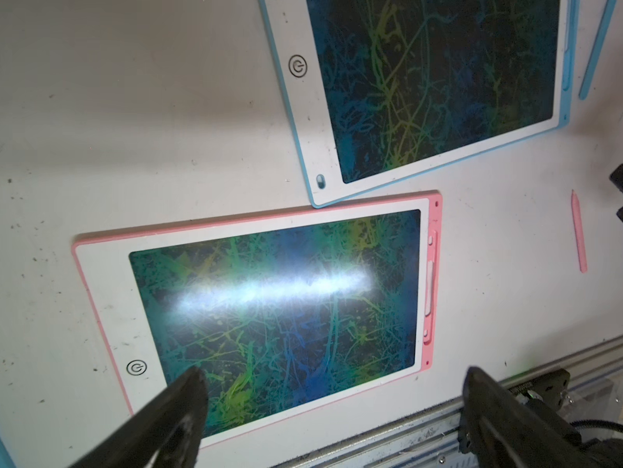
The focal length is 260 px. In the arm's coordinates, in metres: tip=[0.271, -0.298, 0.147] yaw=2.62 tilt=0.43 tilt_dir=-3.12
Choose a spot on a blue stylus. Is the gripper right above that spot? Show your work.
Blue stylus: at (597, 52)
Spot straight below the gripper: (276, 259)
Gap right in the image ≈ 0.339 m
Gap up in the image ≈ 0.174 m
Image right, in the arm's axes = (cos(yaw), sin(yaw)) = (cos(2.62), sin(2.62)) = (-0.867, 0.498)
Image up, in the arm's axes = (-sin(yaw), cos(yaw)) = (-0.498, -0.867)
Move = gap right * image right + gap up * image up = 0.339 * (-0.867, 0.498) + 0.174 * (-0.498, -0.867) = (-0.381, 0.018) m
Goal = tip + move = (0.271, -0.298) + (-0.381, 0.018) = (-0.110, -0.280) m
Distance to move = sqrt((-0.381)^2 + 0.018^2) = 0.381 m
Lined up (within 0.02 m)? 0.381 >= 0.02, so no
